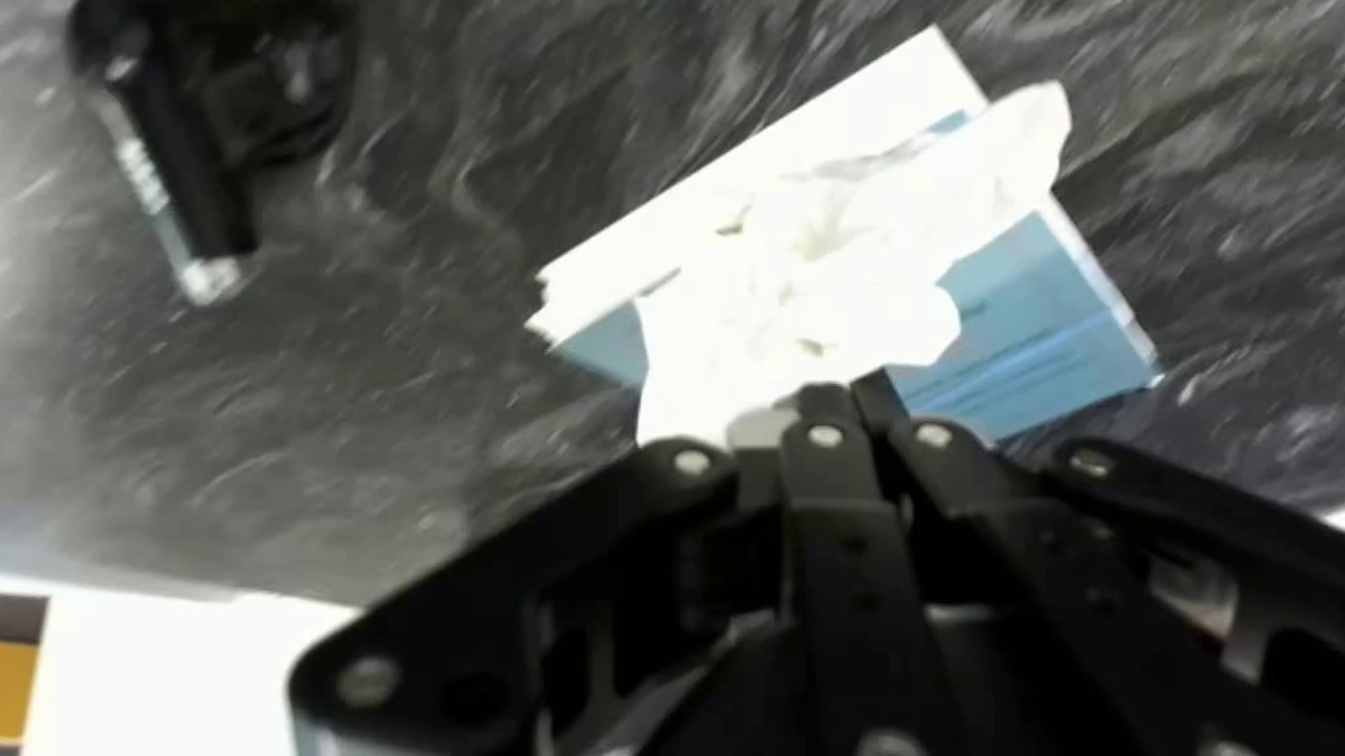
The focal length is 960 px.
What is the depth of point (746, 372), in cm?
15.1
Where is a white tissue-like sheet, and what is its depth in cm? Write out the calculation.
Position in the image: (798, 303)
Endpoints: (813, 167), (888, 363)
Size in pixels = sqrt((888 - 813)^2 + (363 - 167)^2) = 210 px
True size ≈ 3.4 cm
Depth = focal length * true size / size in pixels = 960 * 3.4 / 210 = 15.5 cm
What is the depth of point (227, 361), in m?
0.338
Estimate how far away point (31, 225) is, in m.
0.270
